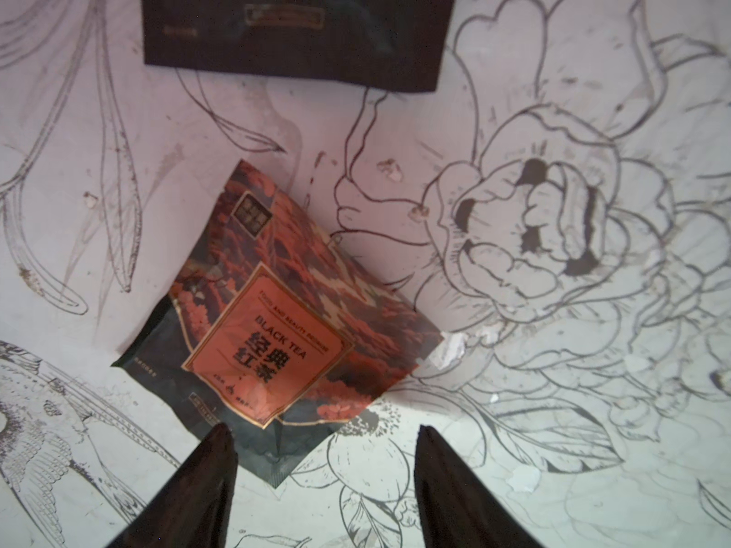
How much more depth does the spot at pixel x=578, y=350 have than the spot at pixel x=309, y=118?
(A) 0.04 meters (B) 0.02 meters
(B) 0.02 meters
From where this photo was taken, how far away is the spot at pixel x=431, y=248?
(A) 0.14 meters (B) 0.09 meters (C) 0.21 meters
(B) 0.09 meters
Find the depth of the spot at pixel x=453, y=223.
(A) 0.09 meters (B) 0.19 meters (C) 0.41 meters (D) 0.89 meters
(A) 0.09 meters
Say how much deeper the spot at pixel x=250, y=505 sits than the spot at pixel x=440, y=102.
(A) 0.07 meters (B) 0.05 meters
(B) 0.05 meters
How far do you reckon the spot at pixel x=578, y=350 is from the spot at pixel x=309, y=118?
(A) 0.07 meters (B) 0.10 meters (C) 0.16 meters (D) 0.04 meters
(B) 0.10 meters
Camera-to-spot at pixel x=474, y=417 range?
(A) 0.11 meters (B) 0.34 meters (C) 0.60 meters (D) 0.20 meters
(A) 0.11 meters
